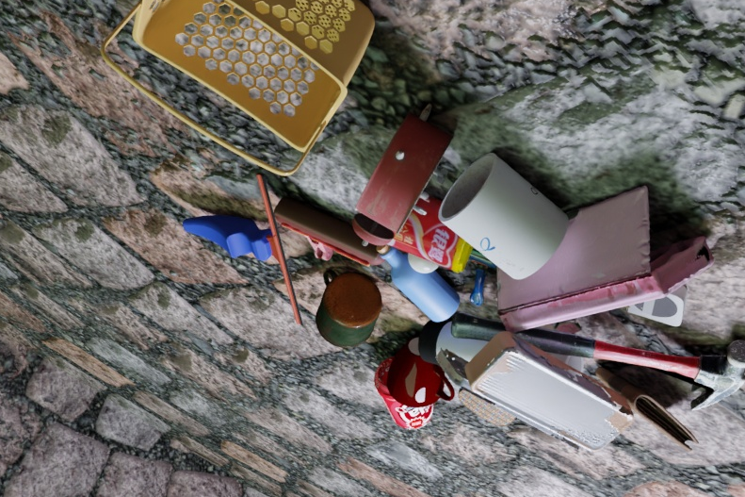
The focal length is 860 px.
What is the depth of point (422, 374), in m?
1.226
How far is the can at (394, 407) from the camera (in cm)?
139.4
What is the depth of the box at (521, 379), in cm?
101.1
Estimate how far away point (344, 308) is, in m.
1.163
